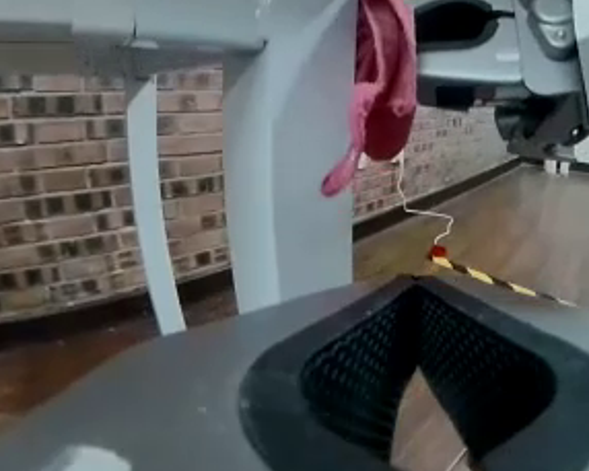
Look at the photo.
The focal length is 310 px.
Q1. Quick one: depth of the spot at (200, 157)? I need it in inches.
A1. roughly 36.7 in

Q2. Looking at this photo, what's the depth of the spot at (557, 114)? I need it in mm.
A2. roughly 101 mm

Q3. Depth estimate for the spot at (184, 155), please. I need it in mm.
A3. roughly 906 mm

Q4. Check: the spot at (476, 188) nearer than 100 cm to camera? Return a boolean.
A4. false

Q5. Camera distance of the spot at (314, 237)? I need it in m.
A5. roughly 0.160 m

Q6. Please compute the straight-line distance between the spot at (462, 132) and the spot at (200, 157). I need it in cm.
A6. roughly 151.2 cm

